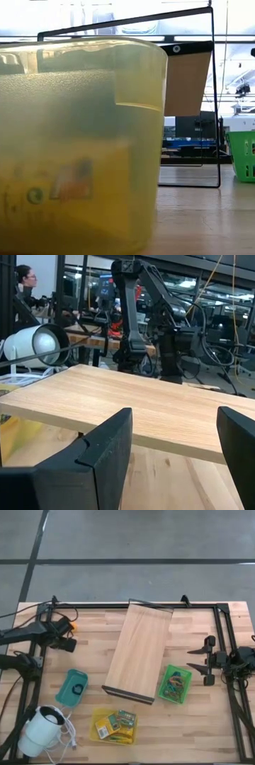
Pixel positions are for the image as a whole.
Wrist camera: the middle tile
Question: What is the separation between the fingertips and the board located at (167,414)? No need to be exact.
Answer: 16 cm in a straight line.

